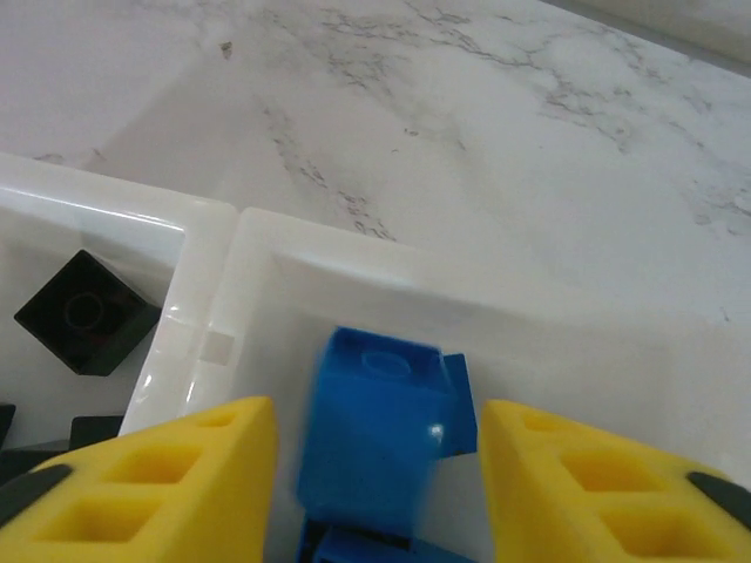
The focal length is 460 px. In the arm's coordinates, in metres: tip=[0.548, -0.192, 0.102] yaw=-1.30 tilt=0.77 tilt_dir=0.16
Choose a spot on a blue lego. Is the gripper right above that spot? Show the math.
Blue lego: pixel (370, 434)
Where the gripper would land: (369, 418)
Offset right in the image ≈ 0.001 m
Offset up in the image ≈ -0.003 m
Image right, in the arm's axes = (cos(yaw), sin(yaw)) = (cos(-1.30), sin(-1.30)) = (0.267, -0.964)
Image up, in the arm's axes = (-sin(yaw), cos(yaw)) = (0.964, 0.267)
Move = offset right × image right + offset up × image up = 0.001 × (0.267, -0.964) + (-0.003) × (0.964, 0.267) = (-0.003, -0.002) m
New position = tip + move = (0.548, -0.192) + (-0.003, -0.002) = (0.545, -0.194) m
Distance to move = √((-0.003)² + (-0.002)²) = 0.004 m
Lined up (within 0.02 m)? 0.004 < 0.02, so yes
